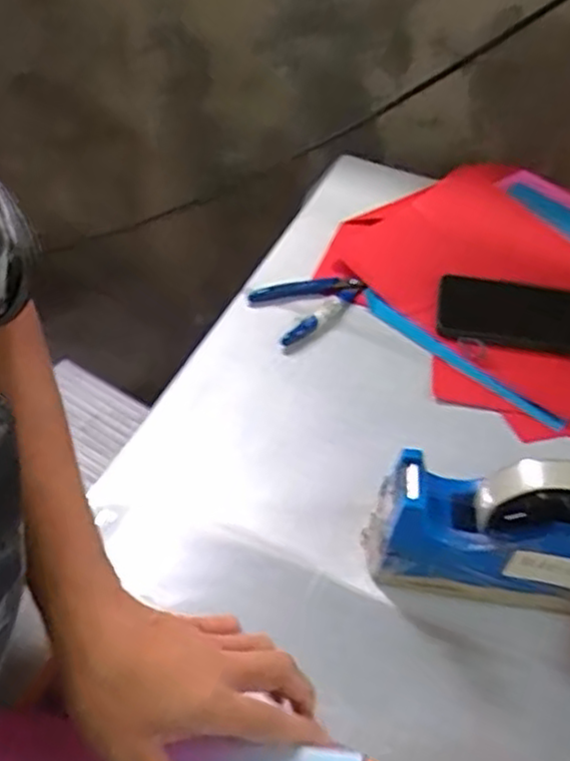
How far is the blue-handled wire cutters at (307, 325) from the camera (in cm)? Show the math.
Opposite edges: (281, 346), (364, 283)
Real size ≈ 9.7 cm
Apparent size = √((364 - 281)² + (346 - 283)²) = 104 px
Focal length ≈ 720 px
Depth = focal length · real size / apparent size = 720 · 9.7 / 104 = 67.2 cm
